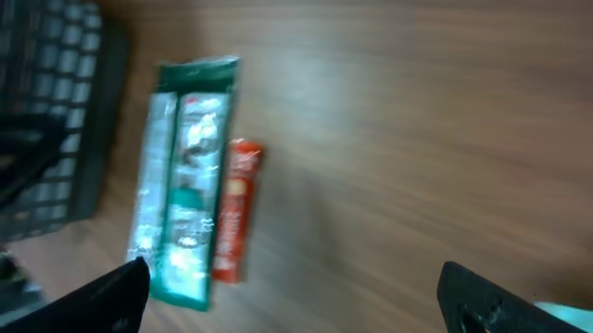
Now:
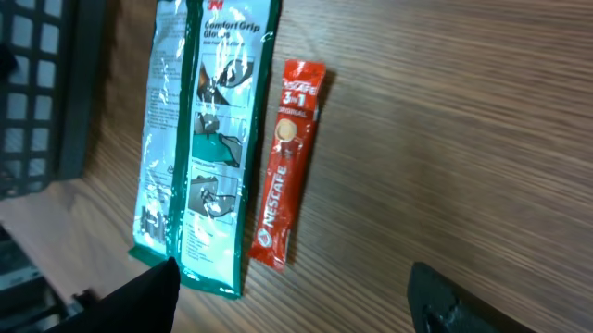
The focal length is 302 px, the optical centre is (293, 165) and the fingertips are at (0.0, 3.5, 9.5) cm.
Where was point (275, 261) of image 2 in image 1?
[233, 280]
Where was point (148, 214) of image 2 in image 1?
[141, 247]
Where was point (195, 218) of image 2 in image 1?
[176, 250]
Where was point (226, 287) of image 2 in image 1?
[197, 301]
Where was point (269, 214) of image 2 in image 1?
[228, 245]
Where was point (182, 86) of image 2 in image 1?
[168, 153]
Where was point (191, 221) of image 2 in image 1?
[173, 252]
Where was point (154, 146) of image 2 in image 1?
[147, 196]
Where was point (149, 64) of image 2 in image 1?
[145, 136]
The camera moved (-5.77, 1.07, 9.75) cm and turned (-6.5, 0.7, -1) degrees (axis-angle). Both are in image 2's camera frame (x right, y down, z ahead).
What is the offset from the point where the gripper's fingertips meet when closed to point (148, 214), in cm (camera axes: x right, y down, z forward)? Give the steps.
In image 1: (141, 247)
Lens distortion: small
Corrected for the turn = (141, 247) rotated by (6.5, -0.7, 1) degrees = (139, 209)
Parallax in x = 139 - 148 = -9 px, too small to triangulate
Depth ≈ 29.1 cm
Right of the camera = (x - centre x) * depth / focal length = (148 - 293) * 29.1 / 302 = -14.0 cm
Down from the camera = (y - centre y) * depth / focal length = (214 - 165) * 29.1 / 302 = 4.7 cm
Offset = (right, down, depth) - fingertips = (-14.0, 4.7, 29.1) - (0.0, 3.5, 9.5) = (-14.0, 1.2, 19.6) cm
Would closing now pinch that exact spot? no
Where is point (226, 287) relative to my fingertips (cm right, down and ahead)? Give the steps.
In image 1: (197, 301)
Lens distortion: small
Corrected for the turn = (197, 301) rotated by (6.5, -0.7, 1) degrees = (195, 260)
Parallax in x = 195 - 226 = -31 px
Pixels from centre = 195 - 293 = -98 px
Depth = (focal length * move right - pixels from centre * move ahead) / parallax = (302 * (-5.77) - (-98) * 9.75) / (-31) = (-1742.54 - (-955.5)) / (-31) = -787.04 / (-31) = 25.4 cm
Right of the camera = (x - centre x) * depth / focal length = (226 - 293) * 25.4 / 302 = -5.6 cm
Down from the camera = (y - centre y) * depth / focal length = (287 - 165) * 25.4 / 302 = 10.3 cm
Offset = (right, down, depth) - fingertips = (-5.6, 10.3, 25.4) - (0.0, 3.5, 9.5) = (-5.6, 6.8, 15.9) cm
Would closing now pinch that exact spot? no
